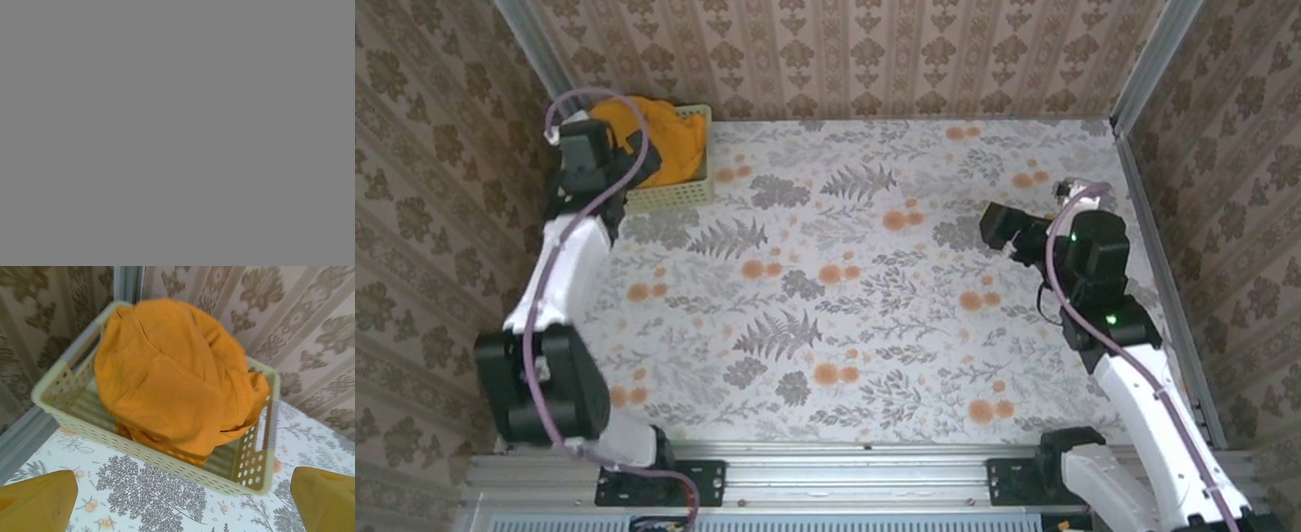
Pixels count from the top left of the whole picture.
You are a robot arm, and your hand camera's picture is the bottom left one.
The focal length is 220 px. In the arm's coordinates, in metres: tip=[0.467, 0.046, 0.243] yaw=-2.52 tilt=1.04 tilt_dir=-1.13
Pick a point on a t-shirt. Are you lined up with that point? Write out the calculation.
T-shirt: at (172, 377)
Where the gripper would land if it went straight down: (134, 516)
Offset right in the image ≈ 0.023 m
Offset up in the image ≈ 0.153 m
Image right, in the arm's axes = (cos(yaw), sin(yaw)) = (cos(-2.52), sin(-2.52)) = (-0.813, -0.582)
Image up, in the arm's axes = (-sin(yaw), cos(yaw)) = (0.582, -0.813)
Move = offset right × image right + offset up × image up = 0.023 × (-0.813, -0.582) + 0.153 × (0.582, -0.813) = (0.070, -0.138) m
New position = tip + move = (0.467, 0.046) + (0.070, -0.138) = (0.537, -0.092) m
Length of the move = √(0.070² + (-0.138)²) = 0.155 m
Lined up (within 0.02 m)? 0.155 ≥ 0.02, so no
